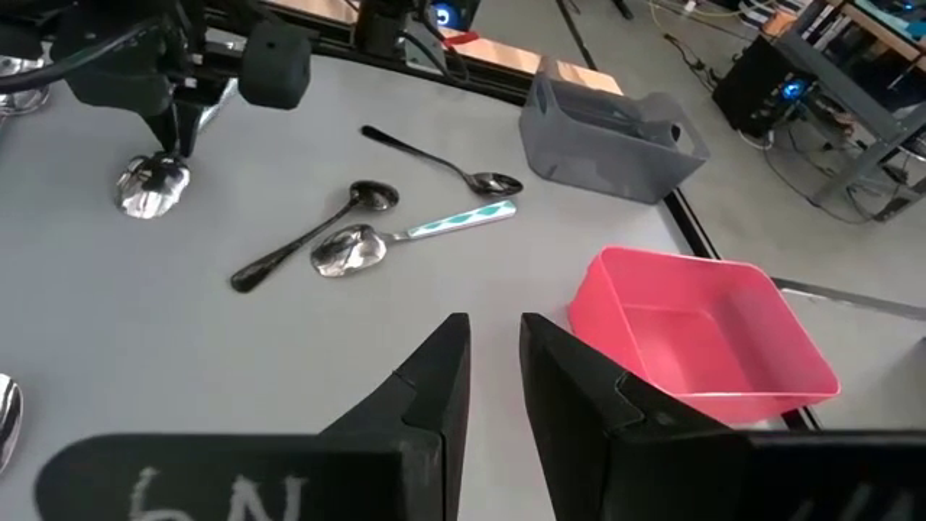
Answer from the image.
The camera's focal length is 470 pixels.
Is the gripper going to be short of the patterned teal-and-white handle located at x=499, y=210 even after moving 20 centimetres in the direction it points? Yes
Tell me how much farther the gripper must advance to line up with the thin handle located at x=252, y=274. 20.7 centimetres
how far do the fingers have to go forward to get to the silver spoon located at x=352, y=251 25.0 centimetres
Estimate the left/right move needed to align the gripper with the thin handle located at x=252, y=274. 15.6 centimetres left
